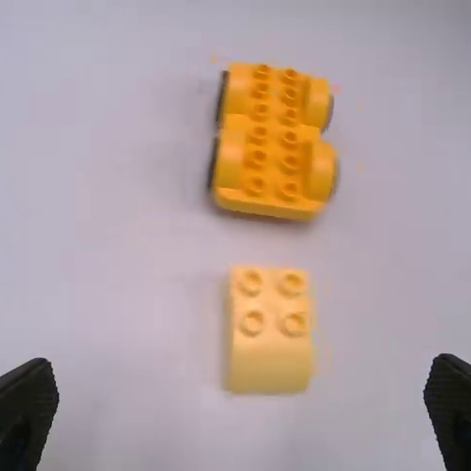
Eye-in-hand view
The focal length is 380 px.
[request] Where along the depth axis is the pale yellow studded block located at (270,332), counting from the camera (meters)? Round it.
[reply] 0.14 meters
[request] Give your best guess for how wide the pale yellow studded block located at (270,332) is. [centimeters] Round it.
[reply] 3 centimeters
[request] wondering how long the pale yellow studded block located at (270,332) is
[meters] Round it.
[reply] 0.05 meters
